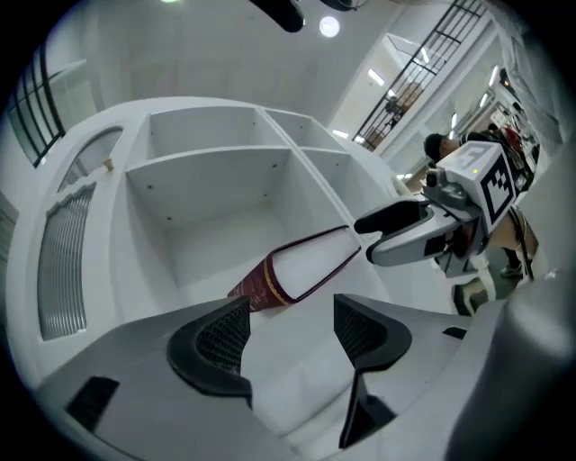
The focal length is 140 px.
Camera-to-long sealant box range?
can't see any long sealant box
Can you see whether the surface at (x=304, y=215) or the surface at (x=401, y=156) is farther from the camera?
the surface at (x=401, y=156)
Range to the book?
118mm
